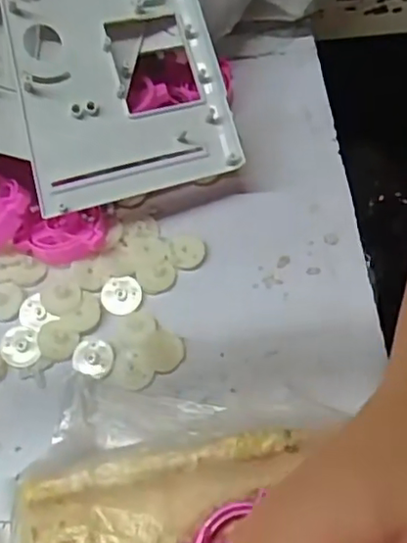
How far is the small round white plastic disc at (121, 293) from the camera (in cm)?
35.8
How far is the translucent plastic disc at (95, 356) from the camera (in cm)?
34.2
